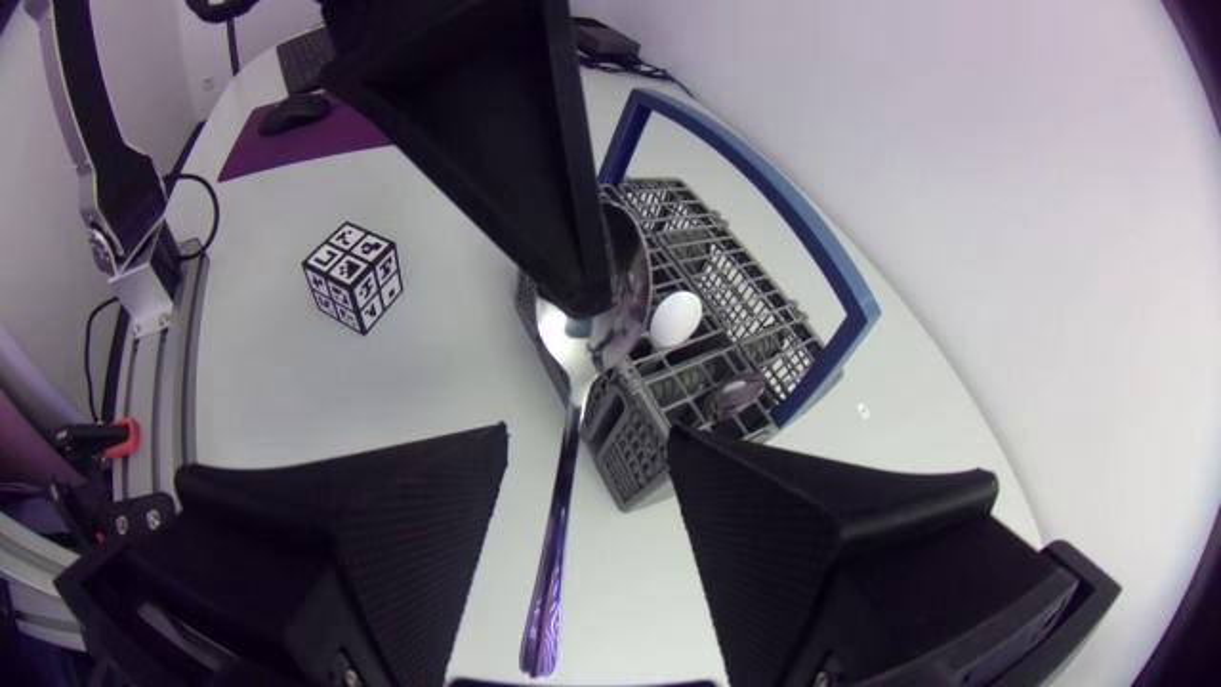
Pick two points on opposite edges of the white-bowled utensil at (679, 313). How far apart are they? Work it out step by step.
Actual size ≈ 3.6 cm
Endpoints: (653, 344), (695, 295)
Apparent size = √((695 − 653)² + (344 − 295)²) = 65 px
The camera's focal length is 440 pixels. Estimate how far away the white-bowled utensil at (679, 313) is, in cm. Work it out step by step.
Depth = focal length × actual size / apparent size = 440 × 3.6 / 65 = 24.4 cm
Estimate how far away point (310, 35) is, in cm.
73.6
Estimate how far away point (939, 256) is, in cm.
49.3
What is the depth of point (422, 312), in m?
0.364
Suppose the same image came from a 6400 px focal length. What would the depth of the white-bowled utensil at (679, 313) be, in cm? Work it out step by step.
Depth = focal length × actual size / apparent size = 6400 × 3.6 / 65 = 354.5 cm
